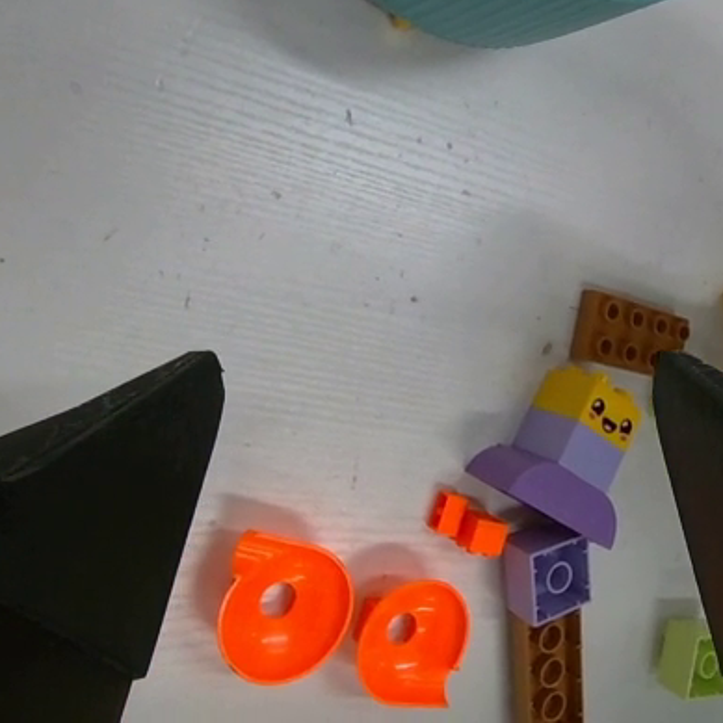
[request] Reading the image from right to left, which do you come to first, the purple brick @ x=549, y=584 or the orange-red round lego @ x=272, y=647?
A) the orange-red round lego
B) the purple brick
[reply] B)
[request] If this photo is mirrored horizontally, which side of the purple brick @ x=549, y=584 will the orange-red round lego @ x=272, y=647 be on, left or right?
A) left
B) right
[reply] B)
